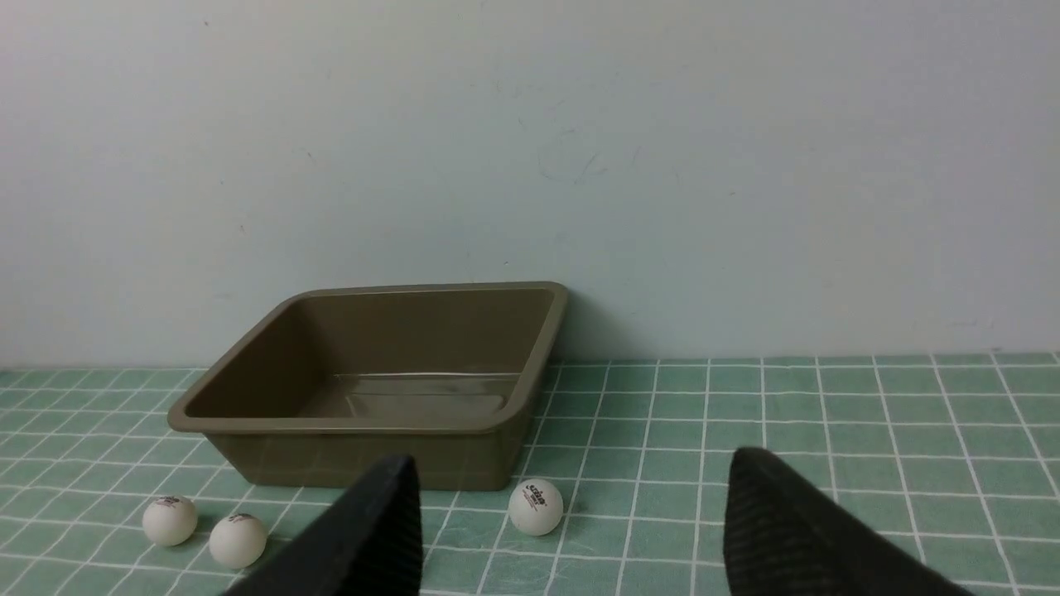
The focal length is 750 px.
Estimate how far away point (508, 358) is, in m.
0.742
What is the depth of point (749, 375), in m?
0.689
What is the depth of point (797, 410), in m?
0.633
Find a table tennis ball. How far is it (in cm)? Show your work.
Position in the image: (535, 503)
Edges: (523, 531), (548, 482)
Apparent size = sqrt((548 - 523)^2 + (531 - 482)^2) = 55 px
True size: about 3.9 cm
Distance = focal length * true size / apparent size = 750 * 3.9 / 55 = 53.2 cm
